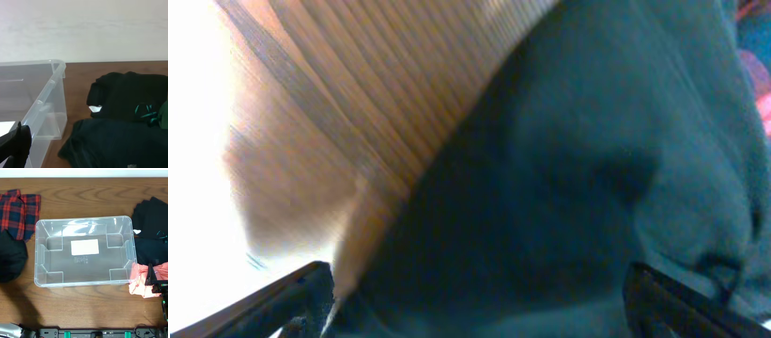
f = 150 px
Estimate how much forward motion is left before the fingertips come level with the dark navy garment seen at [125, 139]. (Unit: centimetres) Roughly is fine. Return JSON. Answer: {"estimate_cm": 11}
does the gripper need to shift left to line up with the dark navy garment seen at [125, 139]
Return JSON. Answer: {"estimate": false}
